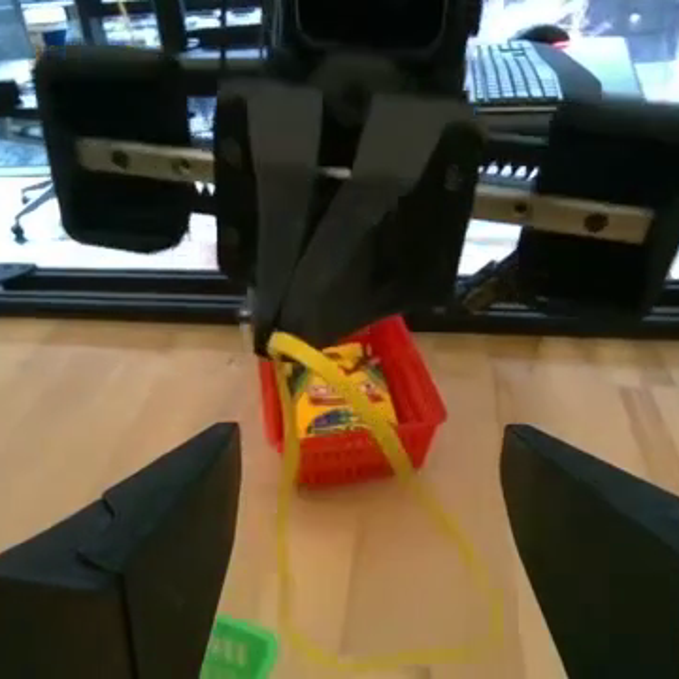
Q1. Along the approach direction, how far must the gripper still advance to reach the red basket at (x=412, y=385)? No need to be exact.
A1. ~0.30 m

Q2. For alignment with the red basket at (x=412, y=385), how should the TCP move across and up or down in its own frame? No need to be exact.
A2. 0.06 m to the right and 0.12 m down

